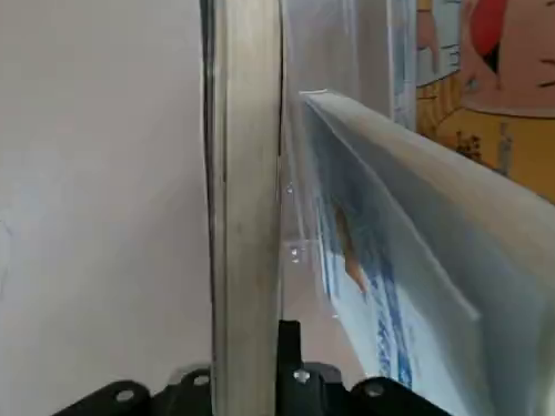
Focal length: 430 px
Prompt: Is point 483,179 less than 0.074 m away from where the picture was taken? Reply YES or NO.
Response: NO

Prompt: If I'm looking through this camera, how far away is point 175,131? Answer in a sentence.
Response: It's 0.395 m away.

Prompt: Tell me the distance between the camera and point 473,365. Tell me briefly.
Response: 0.137 m or so.

